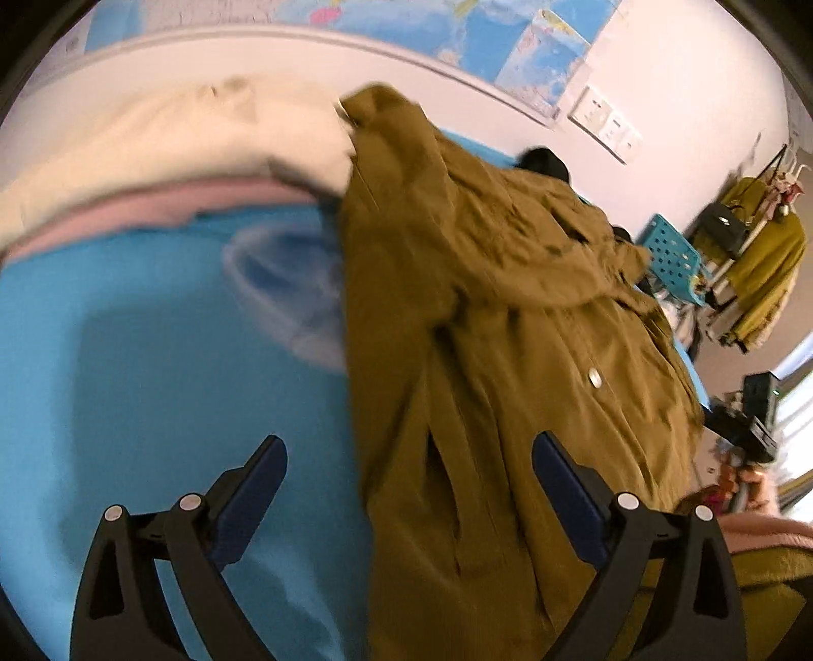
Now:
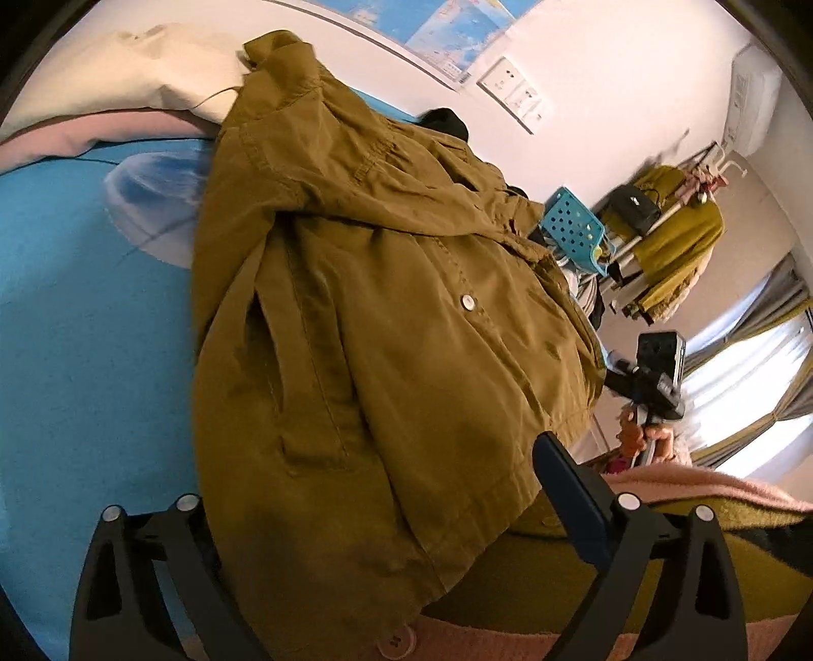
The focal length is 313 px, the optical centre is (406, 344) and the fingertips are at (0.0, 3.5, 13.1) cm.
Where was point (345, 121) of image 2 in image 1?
[463, 184]
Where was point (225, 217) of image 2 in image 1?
[375, 320]
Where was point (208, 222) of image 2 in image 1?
[356, 323]
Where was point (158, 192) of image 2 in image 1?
[288, 279]
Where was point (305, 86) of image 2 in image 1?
[426, 158]
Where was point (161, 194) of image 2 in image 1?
[291, 281]
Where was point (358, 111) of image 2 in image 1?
[475, 172]
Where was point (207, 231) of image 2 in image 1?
[357, 334]
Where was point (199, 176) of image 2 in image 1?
[329, 257]
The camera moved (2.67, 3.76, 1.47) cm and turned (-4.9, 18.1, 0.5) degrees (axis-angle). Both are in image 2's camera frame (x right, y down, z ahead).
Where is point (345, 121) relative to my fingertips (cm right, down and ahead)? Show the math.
Match in image 1: (463, 184)
Lens distortion: too large to triangulate
Depth by eye: about 21.9 cm
Right of the camera: about -5.4 cm
Down from the camera: about -19.6 cm
From the fingertips = (right, down, depth) - fingertips = (-5.4, -19.6, 21.9) - (0.0, 3.5, 13.1) = (-5.4, -23.1, 8.8) cm
Between the fingers? no
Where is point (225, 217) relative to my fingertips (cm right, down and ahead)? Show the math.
Match in image 1: (375, 320)
Lens distortion: too large to triangulate
Depth by eye: about 12.7 cm
Right of the camera: about -9.0 cm
Down from the camera: about -6.3 cm
From the fingertips = (right, down, depth) - fingertips = (-9.0, -6.3, 12.7) - (0.0, 3.5, 13.1) = (-9.0, -9.8, -0.4) cm
Between the fingers? no
